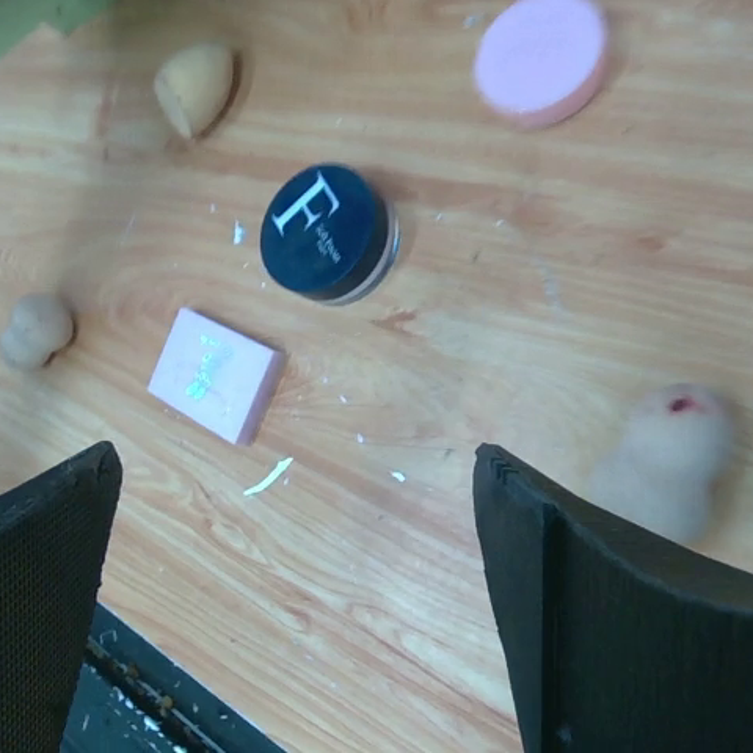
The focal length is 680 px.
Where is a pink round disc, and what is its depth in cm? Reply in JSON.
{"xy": [545, 40], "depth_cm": 27.9}
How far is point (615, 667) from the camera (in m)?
0.078
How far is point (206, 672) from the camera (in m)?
0.337
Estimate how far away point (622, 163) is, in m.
0.271
